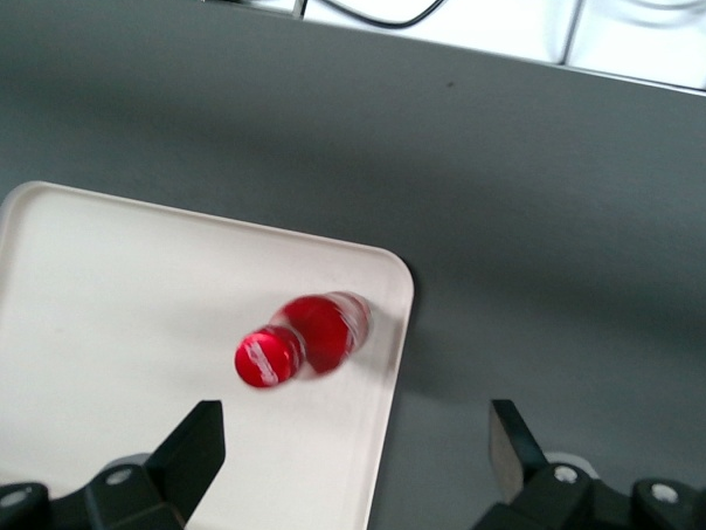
### Do you know how far the fingertips are from the tray seen at (106, 289) in m? Round it.
approximately 0.36 m

### Do you know how far the fingertips are from the bottle seen at (305, 338) in m? Round it.
approximately 0.11 m

